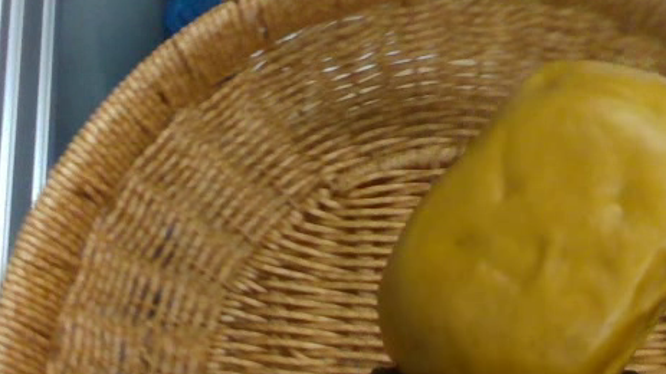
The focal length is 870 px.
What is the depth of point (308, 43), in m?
0.303
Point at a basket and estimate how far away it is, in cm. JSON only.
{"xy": [184, 315], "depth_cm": 32.5}
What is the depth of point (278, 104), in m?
0.319
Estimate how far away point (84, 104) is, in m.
0.646
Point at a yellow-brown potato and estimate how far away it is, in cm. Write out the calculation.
Position in the image: (543, 256)
Edge pixels: (438, 181), (652, 325)
Apparent span = √((652 - 438)² + (325 - 181)²) = 258 px
Physical span ≈ 4.6 cm
Depth = focal length · physical span / apparent span = 870 · 4.6 / 258 = 15.5 cm
